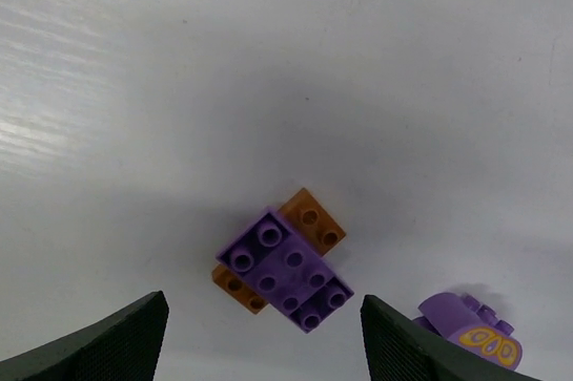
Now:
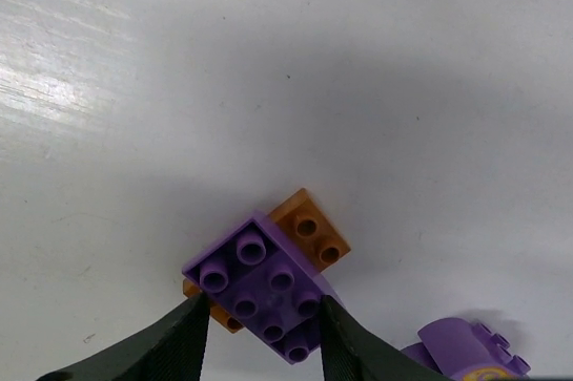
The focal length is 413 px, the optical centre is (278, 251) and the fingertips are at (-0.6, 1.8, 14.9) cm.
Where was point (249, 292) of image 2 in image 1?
[270, 270]
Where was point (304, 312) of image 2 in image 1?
[314, 284]
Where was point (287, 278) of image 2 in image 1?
[299, 257]
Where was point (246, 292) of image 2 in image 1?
[267, 270]
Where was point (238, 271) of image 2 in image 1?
[259, 254]
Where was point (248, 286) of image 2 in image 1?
[269, 265]
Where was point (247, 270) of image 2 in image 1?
[267, 252]
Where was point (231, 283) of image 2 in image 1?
[255, 264]
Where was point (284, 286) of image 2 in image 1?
[296, 263]
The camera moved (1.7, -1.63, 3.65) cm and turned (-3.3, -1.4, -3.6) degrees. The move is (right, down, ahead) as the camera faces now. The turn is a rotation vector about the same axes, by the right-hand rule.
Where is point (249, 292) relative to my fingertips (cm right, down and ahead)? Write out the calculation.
In image 1: (270, 270)
Lens distortion: small
Without the rotation = (270, 270) rotated by (3.3, 1.4, 3.6) degrees = (280, 246)
Disparity in y = 246 - 292 = -46 px
Pixels from centre = 246 - 251 = -5 px
Depth = (focal length * move down - pixels from centre * move ahead) / disparity = (413 * (-1.63) - (-5) * 3.65) / (-46) = (-673.19 - (-18.25)) / (-46) = -654.94 / (-46) = 14.2 cm
Right of the camera = (x - centre x) * depth / focal length = (249 - 278) * 14.2 / 413 = -1.0 cm
Down from the camera = (y - centre y) * depth / focal length = (292 - 251) * 14.2 / 413 = 1.4 cm
Offset = (right, down, depth) - fingertips = (-1.0, 1.4, 14.2) - (-0.6, 1.8, 14.9) = (-0.4, -0.4, -0.7) cm
Between the fingers? yes
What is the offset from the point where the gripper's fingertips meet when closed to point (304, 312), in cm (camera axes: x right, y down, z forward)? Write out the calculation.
In image 1: (314, 284)
Lens distortion: small
Without the rotation = (314, 284) rotated by (3.3, 1.4, 3.6) degrees = (323, 263)
Disparity in y = 263 - 312 = -49 px
Pixels from centre = 263 - 251 = 12 px
Depth = (focal length * move down - pixels from centre * move ahead) / disparity = (413 * (-1.63) - 12 * 3.65) / (-49) = (-673.19 - 43.8) / (-49) = -716.99 / (-49) = 14.6 cm
Right of the camera = (x - centre x) * depth / focal length = (304 - 278) * 14.6 / 413 = 0.9 cm
Down from the camera = (y - centre y) * depth / focal length = (312 - 251) * 14.6 / 413 = 2.2 cm
Offset = (right, down, depth) - fingertips = (0.9, 2.2, 14.6) - (-0.6, 1.8, 14.9) = (1.5, 0.4, -0.3) cm
Between the fingers? yes
